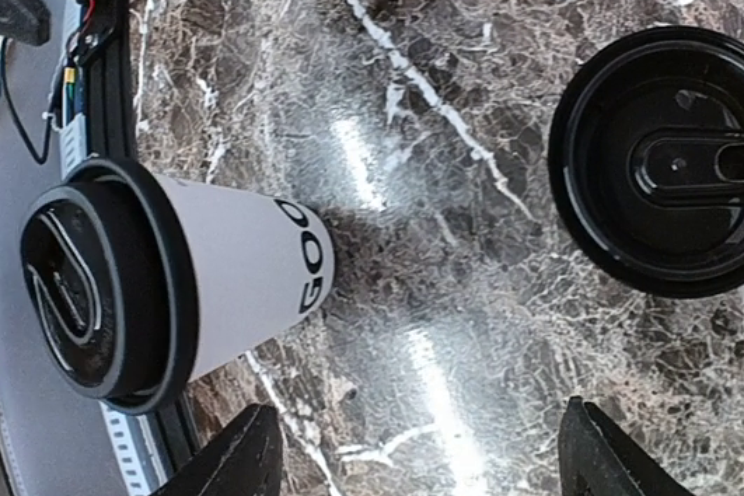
how much do i slide the jaws over and up or down so they're lined up on the black round lid at (681, 168)
A rough figure will do. Answer: right by 0.09 metres, then up by 0.03 metres
How much reach is still needed along the approach axis to get level with the cup at (159, 276)? A rough figure will do. Answer: 0.04 metres
Right or left: which way to slide the gripper toward the cup at (159, 276)? Answer: left
